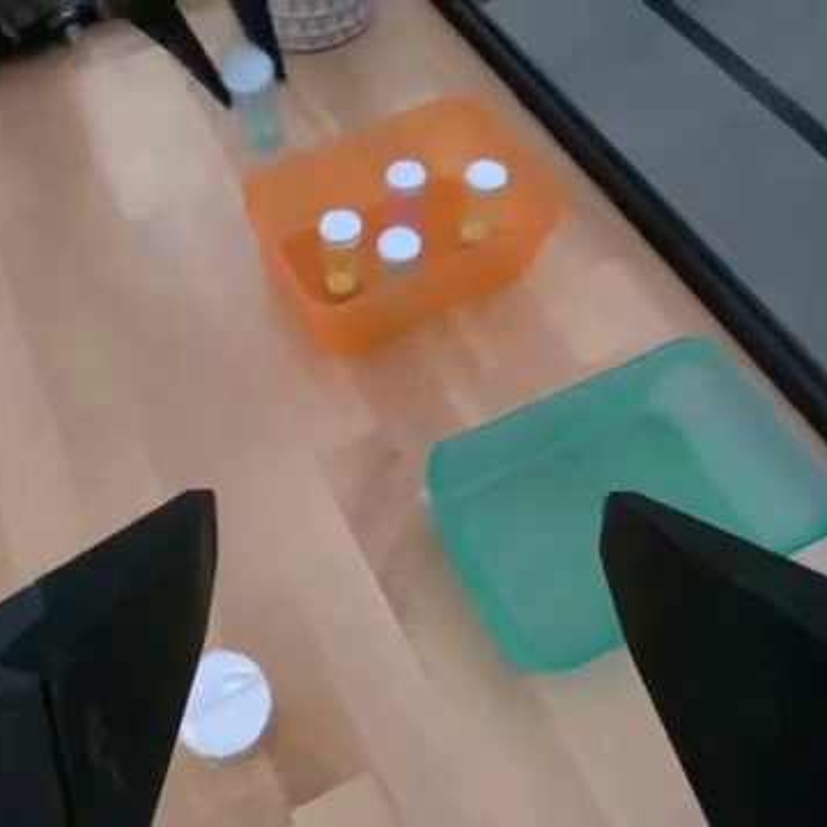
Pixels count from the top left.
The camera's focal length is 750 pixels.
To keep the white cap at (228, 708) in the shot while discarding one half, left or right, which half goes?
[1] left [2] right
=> 2
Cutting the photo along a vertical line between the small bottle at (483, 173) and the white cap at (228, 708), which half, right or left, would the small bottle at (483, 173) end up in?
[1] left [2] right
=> 2
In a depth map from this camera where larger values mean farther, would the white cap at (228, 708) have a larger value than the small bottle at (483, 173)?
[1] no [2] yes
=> 1
